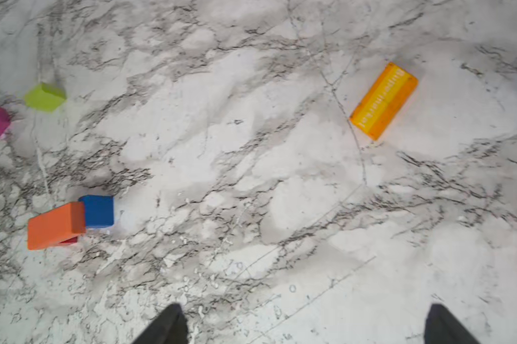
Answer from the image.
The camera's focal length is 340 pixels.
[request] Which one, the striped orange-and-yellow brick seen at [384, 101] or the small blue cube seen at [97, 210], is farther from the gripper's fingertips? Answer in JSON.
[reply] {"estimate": "small blue cube"}
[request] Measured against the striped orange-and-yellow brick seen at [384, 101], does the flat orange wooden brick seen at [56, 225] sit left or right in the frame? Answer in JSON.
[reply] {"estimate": "left"}
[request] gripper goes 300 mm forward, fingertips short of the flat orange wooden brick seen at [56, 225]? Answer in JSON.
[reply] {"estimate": false}
